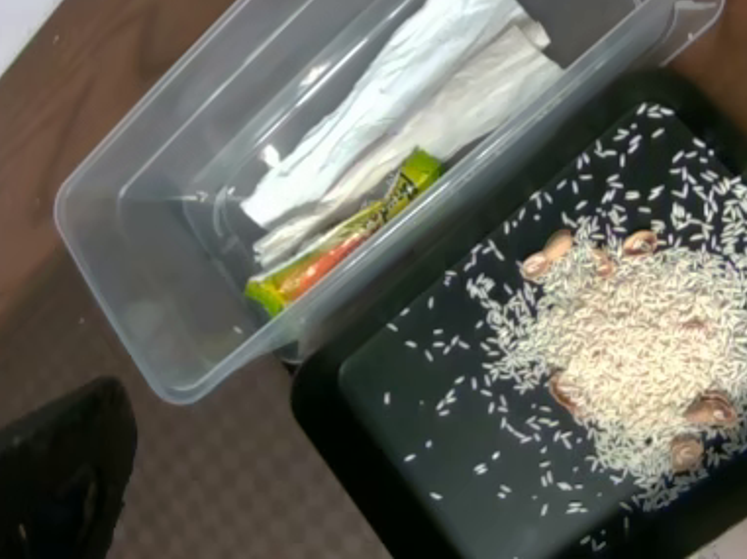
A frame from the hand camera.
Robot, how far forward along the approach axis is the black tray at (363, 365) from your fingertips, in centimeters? 23.2 cm.
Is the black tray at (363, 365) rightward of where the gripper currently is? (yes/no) No.
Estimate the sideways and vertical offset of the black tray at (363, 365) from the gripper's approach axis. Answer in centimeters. Left 4.6 cm, down 17.3 cm.
